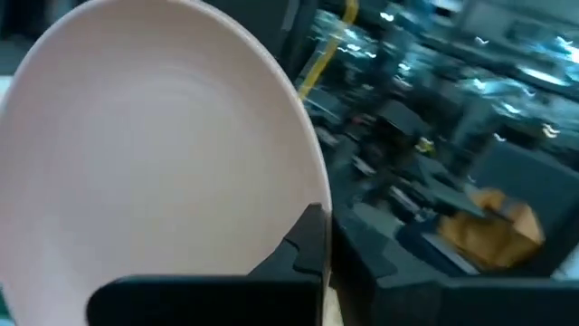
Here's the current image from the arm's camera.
Give me the range from the camera to pixel (x=42, y=292).
14.6 cm
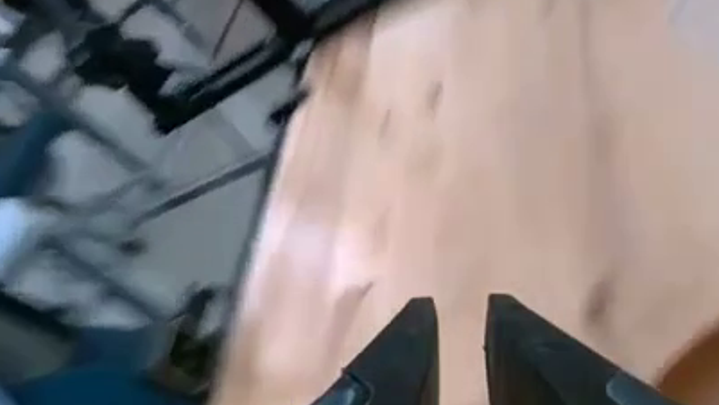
Give me the range from the camera to pixel (x=160, y=262).
267.2 cm
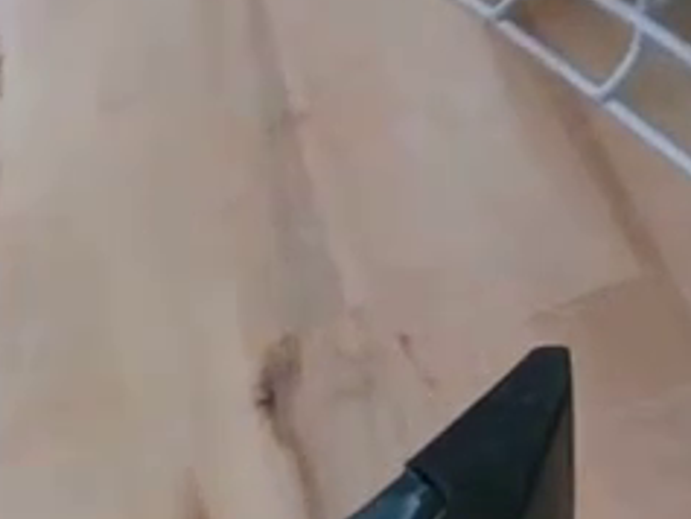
Give me the range from the camera to pixel (x=552, y=380).
9.3 cm
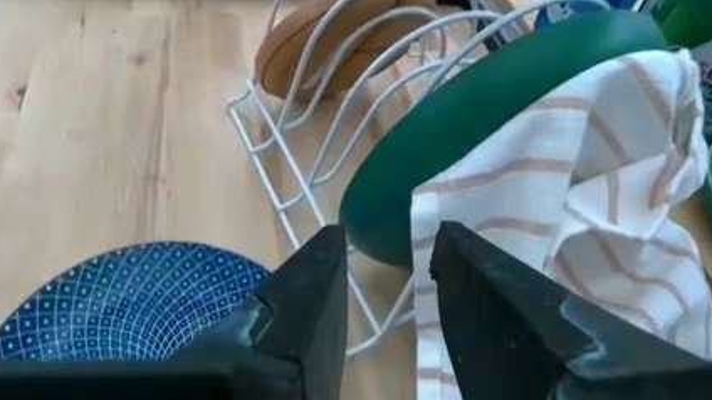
Give me the range from the camera to pixel (x=521, y=389).
7.1 cm
